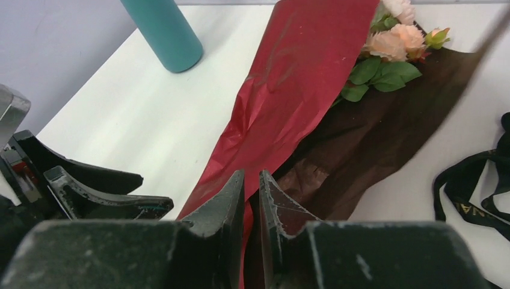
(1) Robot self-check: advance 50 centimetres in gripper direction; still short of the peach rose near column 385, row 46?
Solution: no
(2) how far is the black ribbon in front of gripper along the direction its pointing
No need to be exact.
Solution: 7 centimetres
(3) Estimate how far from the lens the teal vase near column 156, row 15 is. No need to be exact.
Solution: 47 centimetres
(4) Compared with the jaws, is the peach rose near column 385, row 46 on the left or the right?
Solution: right
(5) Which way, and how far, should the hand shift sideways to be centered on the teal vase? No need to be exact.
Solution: left by 18 centimetres
